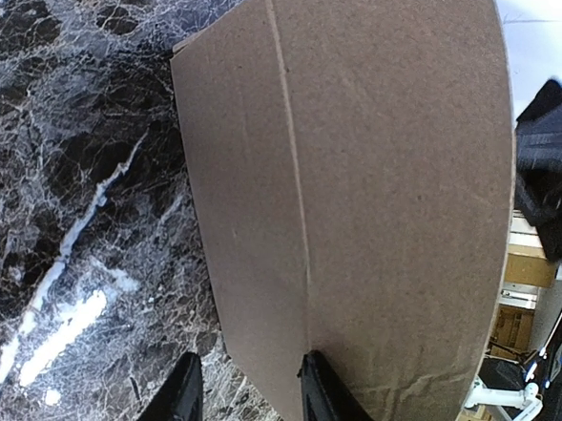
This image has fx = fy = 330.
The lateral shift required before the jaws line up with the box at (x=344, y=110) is 1.7 cm to the right.
